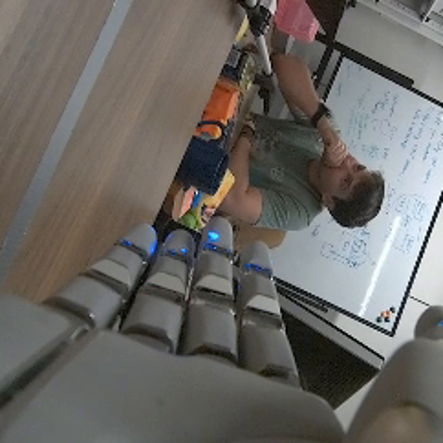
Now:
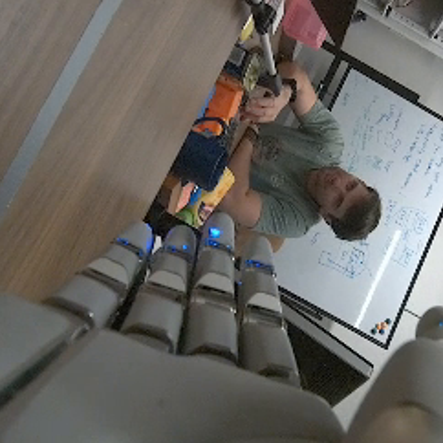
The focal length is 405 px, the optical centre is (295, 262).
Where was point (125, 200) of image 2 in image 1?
[133, 213]
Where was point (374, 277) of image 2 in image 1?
[376, 265]
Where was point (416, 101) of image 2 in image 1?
[410, 86]
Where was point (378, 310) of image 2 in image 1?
[381, 298]
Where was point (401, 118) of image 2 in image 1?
[397, 104]
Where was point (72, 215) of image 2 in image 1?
[84, 234]
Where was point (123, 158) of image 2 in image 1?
[130, 173]
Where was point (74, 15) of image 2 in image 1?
[79, 41]
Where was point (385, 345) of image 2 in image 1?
[391, 332]
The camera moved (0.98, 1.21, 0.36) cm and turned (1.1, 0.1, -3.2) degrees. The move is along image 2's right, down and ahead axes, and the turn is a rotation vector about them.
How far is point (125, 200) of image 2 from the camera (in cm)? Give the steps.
Same point in image 1: (133, 213)
Lens distortion: small, but non-square pixels can throw off triangulation
Depth by eye ≈ 44.8 cm
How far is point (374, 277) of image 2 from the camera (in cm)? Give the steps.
Same point in image 1: (376, 265)
Lens distortion: small
Without the rotation = (376, 265) rotated by (-1.1, -0.1, 3.2) degrees = (375, 277)
Disparity in x = 375 - 374 = 1 px, too small to triangulate
Depth by eye ≈ 220.0 cm
